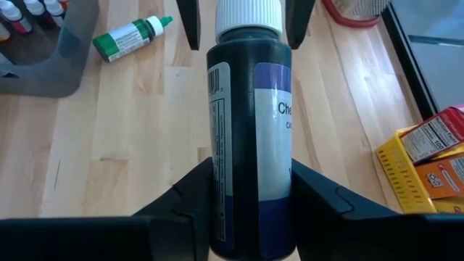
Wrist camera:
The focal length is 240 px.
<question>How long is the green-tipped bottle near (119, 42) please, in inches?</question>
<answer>4.7 in</answer>
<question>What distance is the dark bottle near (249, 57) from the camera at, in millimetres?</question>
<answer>80 mm</answer>
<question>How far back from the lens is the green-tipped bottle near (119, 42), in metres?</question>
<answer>0.323 m</answer>
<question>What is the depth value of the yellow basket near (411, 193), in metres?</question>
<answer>0.322 m</answer>
